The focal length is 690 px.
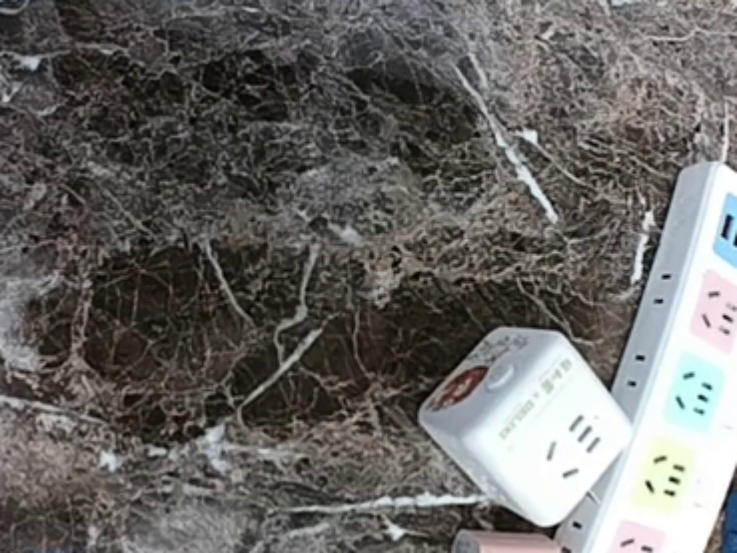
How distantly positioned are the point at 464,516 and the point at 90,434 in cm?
16.5

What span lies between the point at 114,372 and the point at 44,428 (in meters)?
0.04

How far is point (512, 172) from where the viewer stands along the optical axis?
1.003 feet

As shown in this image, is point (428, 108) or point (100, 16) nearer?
point (100, 16)

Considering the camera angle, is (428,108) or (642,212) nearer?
(428,108)

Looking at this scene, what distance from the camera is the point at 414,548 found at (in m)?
0.29

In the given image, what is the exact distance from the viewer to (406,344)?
28.8 centimetres

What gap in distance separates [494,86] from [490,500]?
189 millimetres

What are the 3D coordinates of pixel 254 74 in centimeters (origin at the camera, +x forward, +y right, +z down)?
(27.2, -4.7, -8.3)

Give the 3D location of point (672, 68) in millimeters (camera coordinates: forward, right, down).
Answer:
(338, 165, -114)

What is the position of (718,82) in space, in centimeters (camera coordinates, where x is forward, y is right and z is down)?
(34.9, 20.0, -11.2)

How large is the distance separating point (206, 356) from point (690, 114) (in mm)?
279

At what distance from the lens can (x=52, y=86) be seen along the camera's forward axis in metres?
0.25

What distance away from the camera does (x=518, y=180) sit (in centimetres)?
30.6

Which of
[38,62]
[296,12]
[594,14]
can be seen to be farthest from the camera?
[594,14]

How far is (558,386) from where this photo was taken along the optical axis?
244 millimetres

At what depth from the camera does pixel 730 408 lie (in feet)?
1.00

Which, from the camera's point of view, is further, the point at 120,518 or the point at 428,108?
the point at 428,108

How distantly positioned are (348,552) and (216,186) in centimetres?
16.3

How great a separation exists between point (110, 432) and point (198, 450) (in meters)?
0.04

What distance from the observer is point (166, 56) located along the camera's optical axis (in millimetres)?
262

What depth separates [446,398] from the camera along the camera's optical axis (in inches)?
10.63

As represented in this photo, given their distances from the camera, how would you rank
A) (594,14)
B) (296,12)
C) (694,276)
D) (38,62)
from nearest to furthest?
(38,62) < (296,12) < (694,276) < (594,14)
